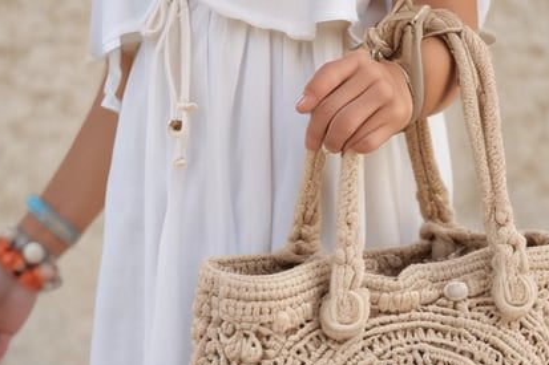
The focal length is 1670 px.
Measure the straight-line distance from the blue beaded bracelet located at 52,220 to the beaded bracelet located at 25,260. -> 0.05m.
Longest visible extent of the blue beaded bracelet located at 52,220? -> 0.06m.
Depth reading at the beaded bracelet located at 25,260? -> 1.55m.
